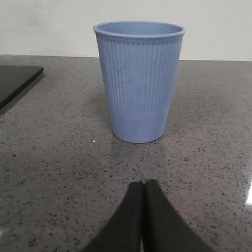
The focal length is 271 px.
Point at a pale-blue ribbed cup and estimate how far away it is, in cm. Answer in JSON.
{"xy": [138, 83], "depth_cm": 23.5}
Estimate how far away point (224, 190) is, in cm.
21.9
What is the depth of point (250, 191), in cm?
21.9
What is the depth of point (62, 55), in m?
0.56
